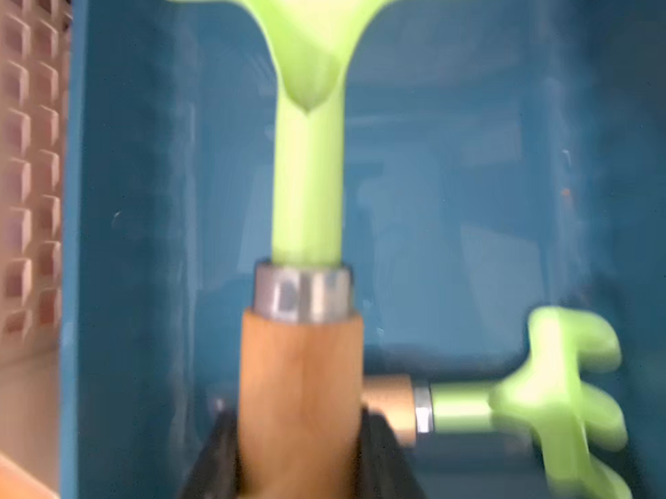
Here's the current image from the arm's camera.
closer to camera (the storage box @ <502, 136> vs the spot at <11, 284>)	the spot at <11, 284>
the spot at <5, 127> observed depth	18 centimetres
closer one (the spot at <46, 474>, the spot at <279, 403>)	the spot at <279, 403>
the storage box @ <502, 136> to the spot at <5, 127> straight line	23 centimetres
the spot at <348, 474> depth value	8 centimetres
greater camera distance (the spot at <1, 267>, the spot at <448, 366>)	the spot at <448, 366>
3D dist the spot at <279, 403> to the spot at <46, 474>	18 centimetres
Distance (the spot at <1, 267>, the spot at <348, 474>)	17 centimetres
